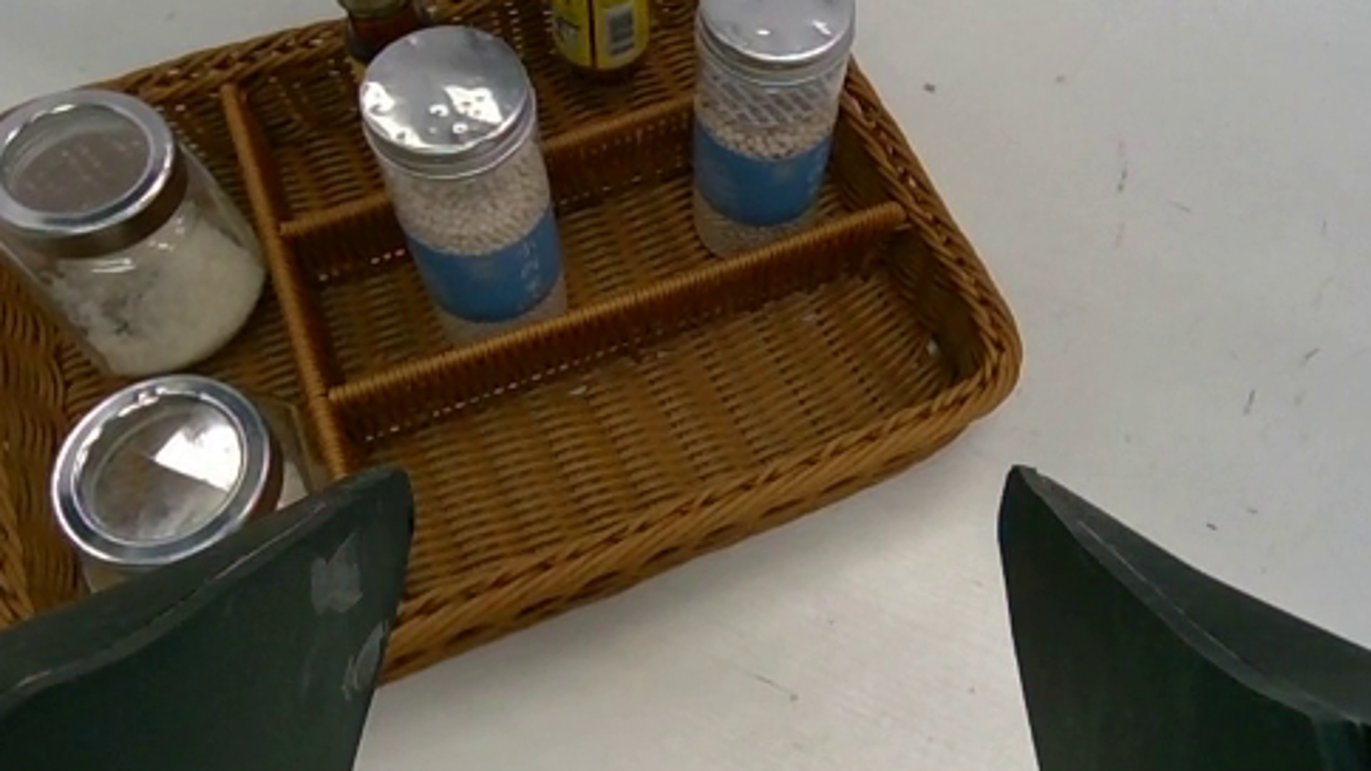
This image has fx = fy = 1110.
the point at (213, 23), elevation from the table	0.0 cm
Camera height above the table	45.3 cm
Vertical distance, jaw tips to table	31.3 cm
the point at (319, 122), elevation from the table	1.6 cm
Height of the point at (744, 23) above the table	15.7 cm
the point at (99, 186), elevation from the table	11.2 cm
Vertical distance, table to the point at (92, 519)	10.8 cm
